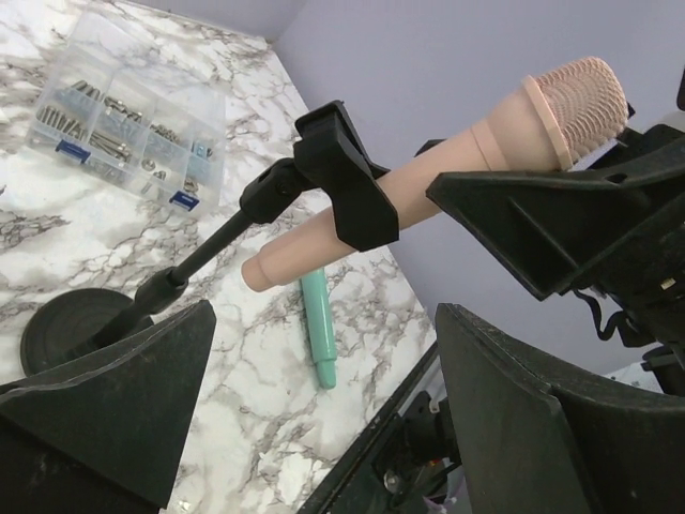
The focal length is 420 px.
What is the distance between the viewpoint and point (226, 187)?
593 millimetres

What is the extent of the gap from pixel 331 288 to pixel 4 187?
1.380 ft

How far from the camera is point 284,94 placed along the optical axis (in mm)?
827

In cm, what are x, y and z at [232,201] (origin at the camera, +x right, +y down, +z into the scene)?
(-15.8, -8.5, 58.9)

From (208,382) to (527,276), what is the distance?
0.352 metres

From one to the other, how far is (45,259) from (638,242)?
0.451 m

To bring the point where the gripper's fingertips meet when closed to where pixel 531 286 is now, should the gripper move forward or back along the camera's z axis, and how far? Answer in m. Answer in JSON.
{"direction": "forward", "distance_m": 0.060}

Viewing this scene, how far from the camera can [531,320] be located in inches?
31.71

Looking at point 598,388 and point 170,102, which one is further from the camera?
point 170,102

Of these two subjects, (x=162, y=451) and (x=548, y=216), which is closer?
(x=162, y=451)

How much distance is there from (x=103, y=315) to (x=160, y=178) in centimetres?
19.9

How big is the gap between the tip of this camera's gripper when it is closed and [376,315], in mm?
582

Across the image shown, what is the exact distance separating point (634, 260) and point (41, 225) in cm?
46.9

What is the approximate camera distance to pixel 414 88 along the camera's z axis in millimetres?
797

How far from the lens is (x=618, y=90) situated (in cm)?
18.0

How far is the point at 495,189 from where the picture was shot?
0.630ft

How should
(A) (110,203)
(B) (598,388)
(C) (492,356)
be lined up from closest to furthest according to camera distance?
1. (B) (598,388)
2. (C) (492,356)
3. (A) (110,203)

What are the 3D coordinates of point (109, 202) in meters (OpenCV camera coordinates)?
(-0.255, -0.064, 0.449)

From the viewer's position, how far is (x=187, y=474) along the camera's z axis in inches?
15.19

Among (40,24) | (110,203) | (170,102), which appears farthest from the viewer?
(170,102)

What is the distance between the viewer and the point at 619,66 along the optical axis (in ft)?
2.062

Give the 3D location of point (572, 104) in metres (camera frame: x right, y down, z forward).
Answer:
(0.099, -0.069, 0.180)

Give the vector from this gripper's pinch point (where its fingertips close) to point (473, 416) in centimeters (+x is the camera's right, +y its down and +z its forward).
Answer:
(4.0, 2.2, -4.0)

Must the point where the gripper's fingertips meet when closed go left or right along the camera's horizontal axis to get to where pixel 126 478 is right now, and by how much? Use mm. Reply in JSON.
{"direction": "left", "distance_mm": 40}

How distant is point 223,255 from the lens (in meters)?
0.533

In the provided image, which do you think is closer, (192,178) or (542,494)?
(542,494)

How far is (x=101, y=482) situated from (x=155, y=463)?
24 millimetres
